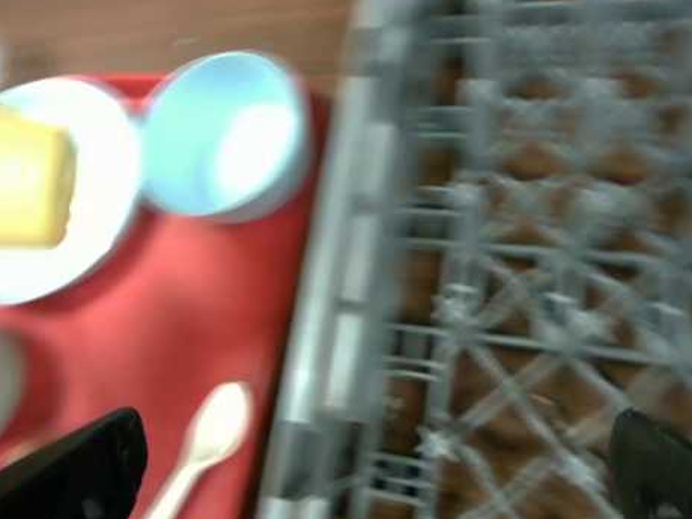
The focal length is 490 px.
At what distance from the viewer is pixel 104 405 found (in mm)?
345

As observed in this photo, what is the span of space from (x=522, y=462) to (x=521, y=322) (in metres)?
0.074

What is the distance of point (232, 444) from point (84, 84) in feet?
1.016

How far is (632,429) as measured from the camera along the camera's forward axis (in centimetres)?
8.4

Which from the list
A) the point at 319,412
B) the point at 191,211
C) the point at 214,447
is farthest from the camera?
the point at 191,211

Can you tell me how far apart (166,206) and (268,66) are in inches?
4.50

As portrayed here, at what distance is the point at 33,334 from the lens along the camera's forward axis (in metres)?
0.382

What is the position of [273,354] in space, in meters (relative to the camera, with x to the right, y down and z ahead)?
(-0.045, 0.059, 0.310)

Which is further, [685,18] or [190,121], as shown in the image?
[190,121]

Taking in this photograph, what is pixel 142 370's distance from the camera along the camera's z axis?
0.343m

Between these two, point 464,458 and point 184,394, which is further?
point 184,394

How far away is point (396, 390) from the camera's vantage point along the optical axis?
0.281 meters

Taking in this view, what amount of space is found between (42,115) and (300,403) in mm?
370

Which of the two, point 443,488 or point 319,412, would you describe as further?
point 443,488

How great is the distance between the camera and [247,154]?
0.362 metres

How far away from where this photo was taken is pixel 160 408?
1.085ft

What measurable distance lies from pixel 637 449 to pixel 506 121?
257 mm

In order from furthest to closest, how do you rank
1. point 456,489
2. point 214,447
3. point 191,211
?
1. point 191,211
2. point 214,447
3. point 456,489

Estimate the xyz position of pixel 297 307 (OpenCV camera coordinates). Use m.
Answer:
(-0.031, 0.031, 0.320)

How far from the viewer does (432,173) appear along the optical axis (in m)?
0.314

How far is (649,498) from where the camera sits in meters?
0.079

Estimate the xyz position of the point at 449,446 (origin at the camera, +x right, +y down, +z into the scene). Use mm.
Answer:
(56, 101, 261)

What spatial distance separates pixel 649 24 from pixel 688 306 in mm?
177
